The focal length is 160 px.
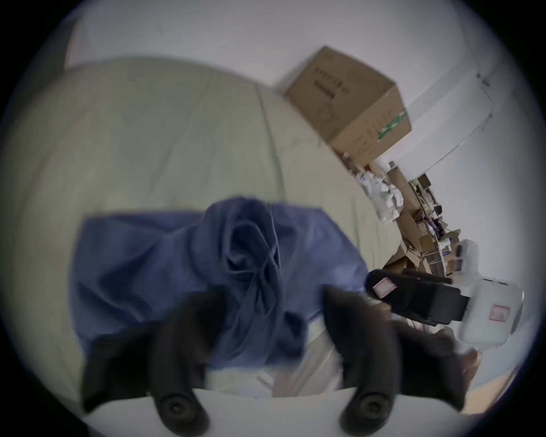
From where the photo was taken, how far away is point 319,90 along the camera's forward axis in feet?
2.352

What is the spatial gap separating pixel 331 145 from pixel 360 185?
252 millimetres

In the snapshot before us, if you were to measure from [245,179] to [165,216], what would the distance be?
0.484 feet

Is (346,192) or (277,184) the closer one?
(277,184)

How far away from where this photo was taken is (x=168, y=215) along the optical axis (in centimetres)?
15.2

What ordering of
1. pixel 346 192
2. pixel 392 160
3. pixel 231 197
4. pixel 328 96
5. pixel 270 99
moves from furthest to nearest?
pixel 392 160 → pixel 328 96 → pixel 270 99 → pixel 346 192 → pixel 231 197

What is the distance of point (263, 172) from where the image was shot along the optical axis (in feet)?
0.973

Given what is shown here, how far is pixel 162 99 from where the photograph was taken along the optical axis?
0.786 ft

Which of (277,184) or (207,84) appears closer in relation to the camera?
(277,184)

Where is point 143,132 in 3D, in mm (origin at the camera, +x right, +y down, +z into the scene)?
(-212, -143, 183)

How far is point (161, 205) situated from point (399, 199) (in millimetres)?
1466

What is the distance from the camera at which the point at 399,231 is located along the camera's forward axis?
2.826 feet

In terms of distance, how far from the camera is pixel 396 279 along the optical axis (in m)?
0.126

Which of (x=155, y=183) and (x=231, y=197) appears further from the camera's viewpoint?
(x=231, y=197)

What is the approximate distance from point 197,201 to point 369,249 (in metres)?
0.469

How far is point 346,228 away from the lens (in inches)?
15.46

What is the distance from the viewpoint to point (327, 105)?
69.6cm

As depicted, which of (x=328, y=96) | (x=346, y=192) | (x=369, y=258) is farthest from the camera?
(x=328, y=96)

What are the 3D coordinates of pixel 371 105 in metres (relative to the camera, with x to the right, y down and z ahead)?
(0.443, -0.514, 0.521)

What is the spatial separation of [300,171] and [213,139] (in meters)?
0.217

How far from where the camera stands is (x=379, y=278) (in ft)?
0.466

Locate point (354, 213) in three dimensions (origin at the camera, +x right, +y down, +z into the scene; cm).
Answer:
(26.1, -1.9, 47.7)

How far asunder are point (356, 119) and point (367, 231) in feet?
1.717
